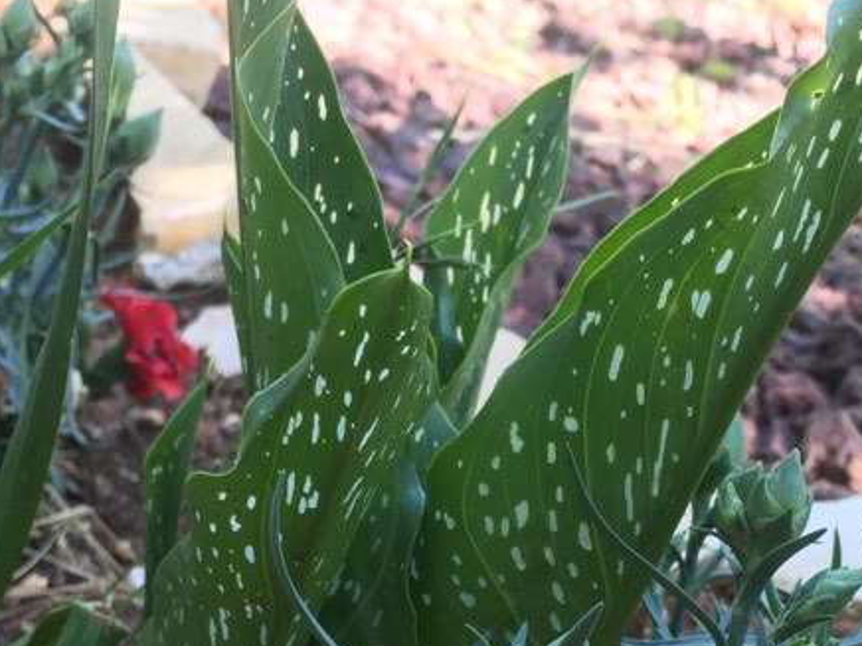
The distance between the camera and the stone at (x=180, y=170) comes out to one hundred ninety-two centimetres.
